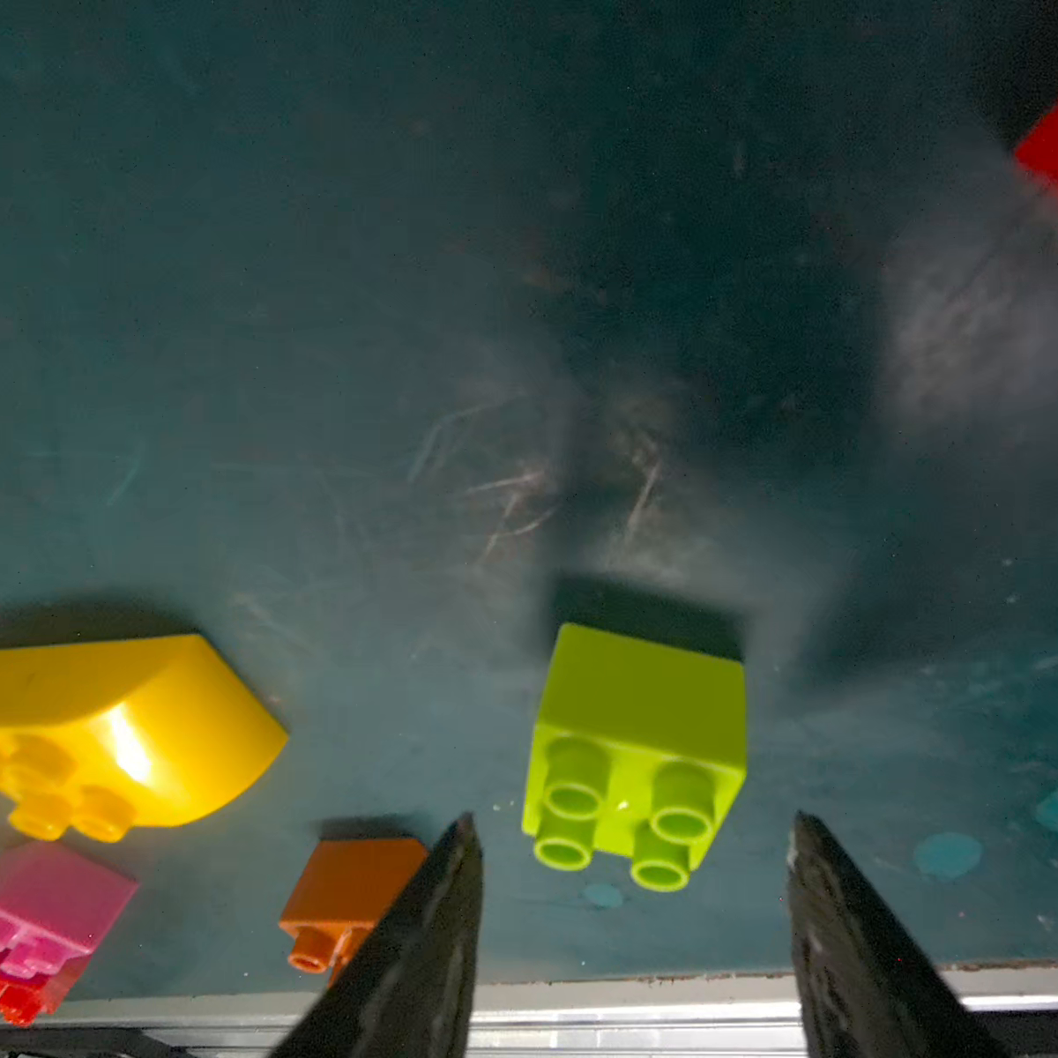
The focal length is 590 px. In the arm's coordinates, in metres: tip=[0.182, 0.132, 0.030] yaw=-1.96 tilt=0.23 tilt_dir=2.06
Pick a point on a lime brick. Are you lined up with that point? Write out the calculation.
Lime brick: at (637, 733)
Where the gripper would land: (622, 853)
Offset right in the image ≈ 0.001 m
Offset up in the image ≈ 0.024 m
Image right, in the arm's axes = (cos(yaw), sin(yaw)) = (cos(-1.96), sin(-1.96)) = (-0.379, -0.925)
Image up, in the arm's axes = (-sin(yaw), cos(yaw)) = (0.925, -0.379)
Move = offset right × image right + offset up × image up = 0.001 × (-0.379, -0.925) + 0.024 × (0.925, -0.379) = (0.022, -0.010) m
Goal = tip + move = (0.182, 0.132) + (0.022, -0.010) = (0.204, 0.122) m
Distance to move = √(0.022² + (-0.010)²) = 0.024 m
Lined up (within 0.02 m)? 0.024 ≥ 0.02, so no
